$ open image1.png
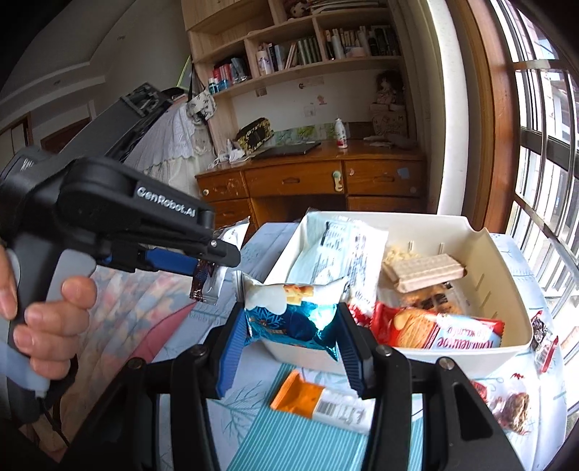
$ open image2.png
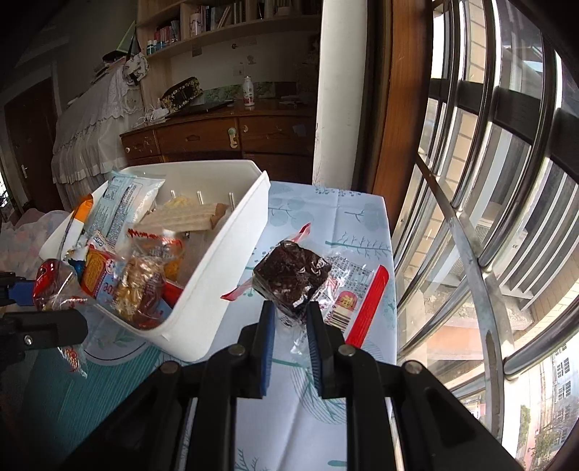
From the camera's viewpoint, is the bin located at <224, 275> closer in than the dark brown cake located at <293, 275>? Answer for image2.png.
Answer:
no
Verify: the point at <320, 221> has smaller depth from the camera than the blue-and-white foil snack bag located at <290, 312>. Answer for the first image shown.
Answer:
no
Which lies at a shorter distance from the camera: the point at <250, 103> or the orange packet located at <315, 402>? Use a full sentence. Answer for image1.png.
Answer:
Looking at the point at <250, 103> and the orange packet located at <315, 402>, what sits nearer the lens is the orange packet located at <315, 402>.
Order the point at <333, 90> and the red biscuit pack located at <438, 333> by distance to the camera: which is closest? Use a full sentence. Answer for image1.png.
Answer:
Depth-wise, of the point at <333, 90> and the red biscuit pack located at <438, 333>, the nearer is the red biscuit pack located at <438, 333>.
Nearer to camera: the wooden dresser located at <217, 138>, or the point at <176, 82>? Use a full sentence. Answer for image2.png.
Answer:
When the wooden dresser located at <217, 138> and the point at <176, 82> are compared by distance to the camera, the closer is the wooden dresser located at <217, 138>.
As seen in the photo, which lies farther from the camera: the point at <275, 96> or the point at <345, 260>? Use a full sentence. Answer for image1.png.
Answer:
Of the point at <275, 96> and the point at <345, 260>, the more remote from the camera is the point at <275, 96>.
